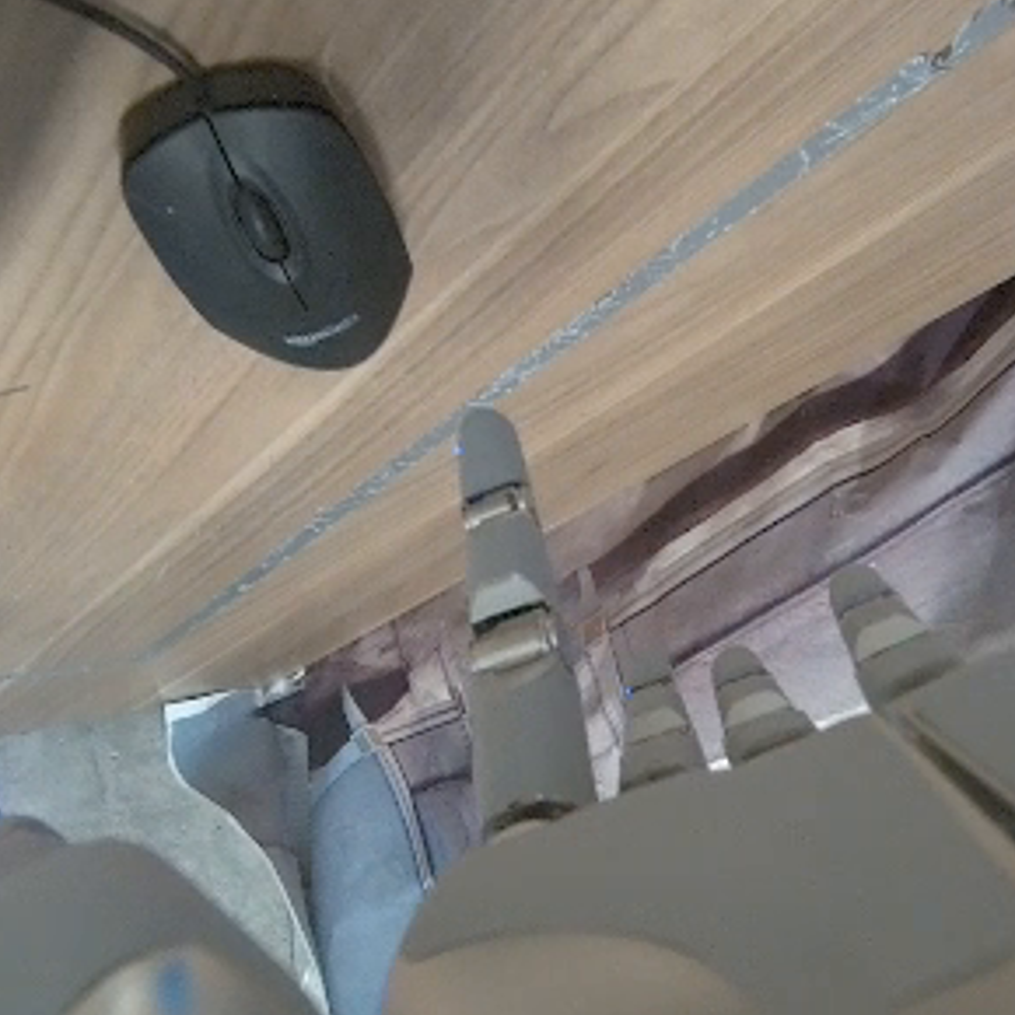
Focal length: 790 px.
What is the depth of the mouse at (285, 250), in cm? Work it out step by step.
True size ≈ 8.2 cm
Opposite edges: (188, 81), (352, 367)
Apparent size = sqrt((352 - 188)^2 + (367 - 81)^2) = 330 px
Depth = focal length * true size / apparent size = 790 * 8.2 / 330 = 19.6 cm
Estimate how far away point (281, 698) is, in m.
0.963
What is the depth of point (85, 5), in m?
0.150
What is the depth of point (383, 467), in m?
0.424
